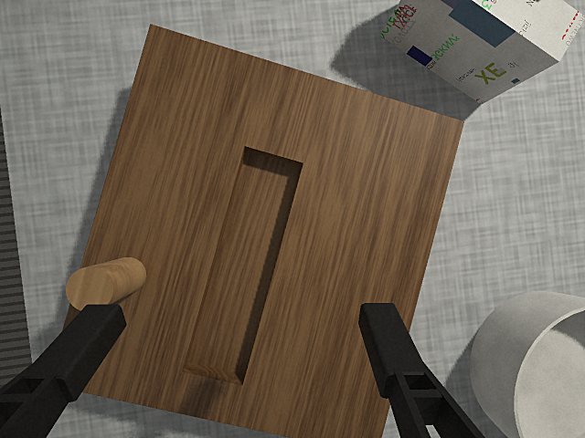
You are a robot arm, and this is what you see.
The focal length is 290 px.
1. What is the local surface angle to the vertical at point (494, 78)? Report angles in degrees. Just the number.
0
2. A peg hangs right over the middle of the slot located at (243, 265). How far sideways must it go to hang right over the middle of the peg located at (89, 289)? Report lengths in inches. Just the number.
2.6
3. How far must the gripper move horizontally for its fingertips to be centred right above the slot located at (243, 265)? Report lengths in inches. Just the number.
0.3
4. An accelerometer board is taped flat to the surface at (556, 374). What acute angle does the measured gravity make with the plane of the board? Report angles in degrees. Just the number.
90
